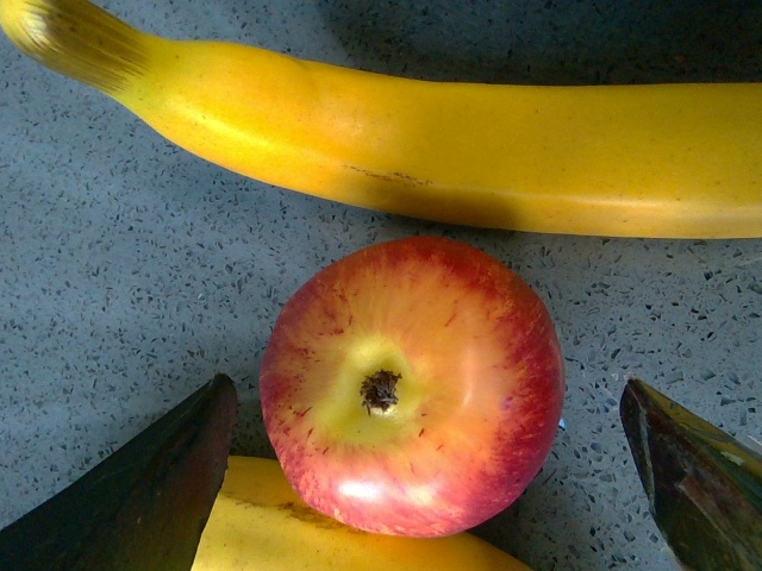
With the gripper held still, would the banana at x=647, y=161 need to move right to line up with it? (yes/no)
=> no
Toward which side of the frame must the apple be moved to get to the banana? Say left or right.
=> right
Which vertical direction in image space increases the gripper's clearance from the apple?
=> down
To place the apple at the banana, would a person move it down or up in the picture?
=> up
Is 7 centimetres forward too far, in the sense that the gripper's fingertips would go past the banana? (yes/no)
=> yes
